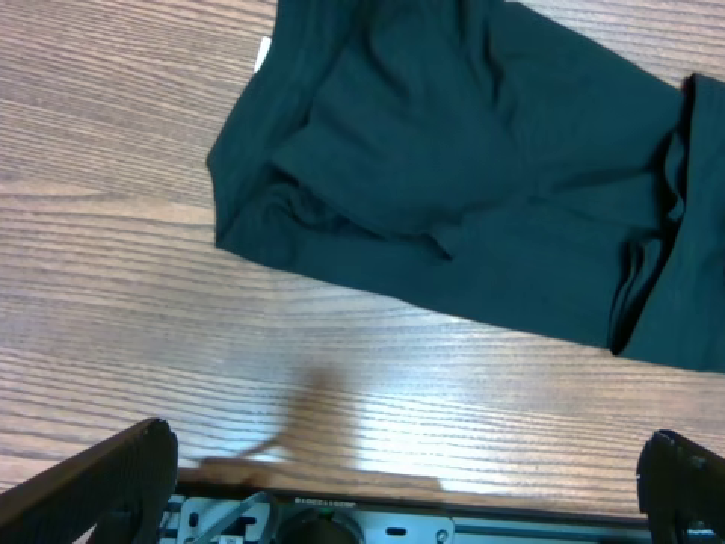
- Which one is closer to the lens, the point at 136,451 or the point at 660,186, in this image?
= point at 136,451
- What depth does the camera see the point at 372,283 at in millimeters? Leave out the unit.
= 372
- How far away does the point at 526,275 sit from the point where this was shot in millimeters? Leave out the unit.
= 379
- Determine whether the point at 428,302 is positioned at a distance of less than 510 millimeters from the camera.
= Yep
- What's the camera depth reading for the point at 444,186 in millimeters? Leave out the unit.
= 367
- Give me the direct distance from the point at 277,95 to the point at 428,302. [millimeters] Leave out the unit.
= 187
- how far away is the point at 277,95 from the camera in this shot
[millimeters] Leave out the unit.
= 355
